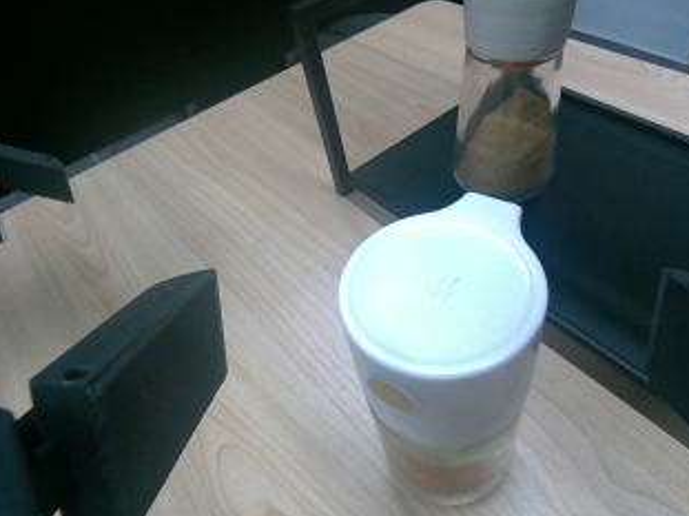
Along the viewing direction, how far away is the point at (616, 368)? 0.256 meters
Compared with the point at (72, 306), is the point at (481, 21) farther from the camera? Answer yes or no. no
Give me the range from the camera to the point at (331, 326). 0.331 meters
